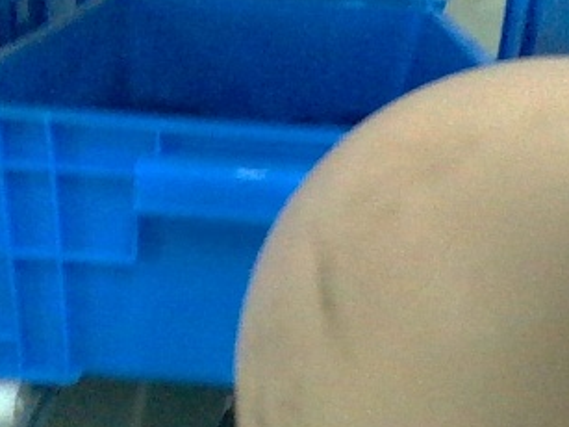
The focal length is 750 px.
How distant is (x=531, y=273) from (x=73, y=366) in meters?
0.395

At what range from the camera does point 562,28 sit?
0.959 metres

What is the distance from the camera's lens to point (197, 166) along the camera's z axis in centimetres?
35.2

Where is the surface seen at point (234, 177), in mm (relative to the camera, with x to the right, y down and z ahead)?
(-23, -17, 351)

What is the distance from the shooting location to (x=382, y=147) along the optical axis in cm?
7.6

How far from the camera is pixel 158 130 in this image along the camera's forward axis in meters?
0.348

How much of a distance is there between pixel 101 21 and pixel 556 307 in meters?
0.653

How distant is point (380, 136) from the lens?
0.078 meters

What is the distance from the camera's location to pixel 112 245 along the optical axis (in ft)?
1.255

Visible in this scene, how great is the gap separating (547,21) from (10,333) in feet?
2.737

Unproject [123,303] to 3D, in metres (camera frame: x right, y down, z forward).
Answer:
(-0.086, 0.048, 0.400)

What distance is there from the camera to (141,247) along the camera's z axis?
38.2 centimetres

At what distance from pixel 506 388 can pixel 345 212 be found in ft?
0.076

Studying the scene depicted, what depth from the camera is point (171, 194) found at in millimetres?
356

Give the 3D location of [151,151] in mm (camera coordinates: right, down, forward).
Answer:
(-63, -30, 355)

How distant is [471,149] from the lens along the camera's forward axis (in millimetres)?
69

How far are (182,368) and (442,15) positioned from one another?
0.435 meters
